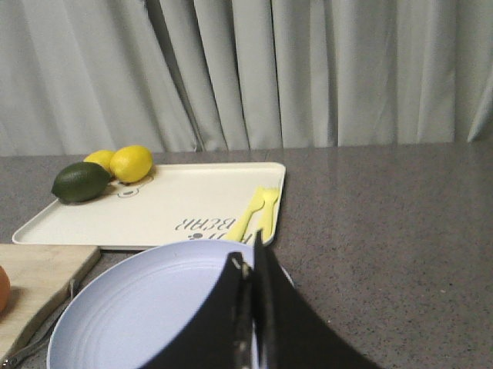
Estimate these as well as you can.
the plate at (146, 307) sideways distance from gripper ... Left by 11 centimeters
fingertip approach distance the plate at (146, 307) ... 23 centimeters
